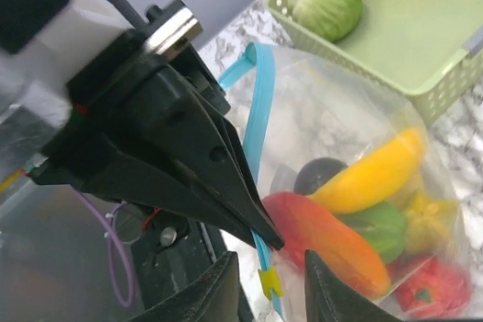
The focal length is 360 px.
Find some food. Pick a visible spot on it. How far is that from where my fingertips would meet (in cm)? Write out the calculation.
Where the fingertips would meet: at (270, 257), depth ≈ 14.9 cm
Food: at (327, 10), depth ≈ 45.9 cm
Forward = object depth - fingertip depth = 45.9 - 14.9 = 31.0 cm
Right of the fingertips ≈ 5.9 cm
Down from the fingertips ≈ -27.5 cm
Total distance = √(forward² + right² + down²) = √(31.0² + 5.9² + (-27.5)²) = 41.9 cm
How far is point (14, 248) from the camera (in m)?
0.727
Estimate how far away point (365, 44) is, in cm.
49.4
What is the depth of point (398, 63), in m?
0.460
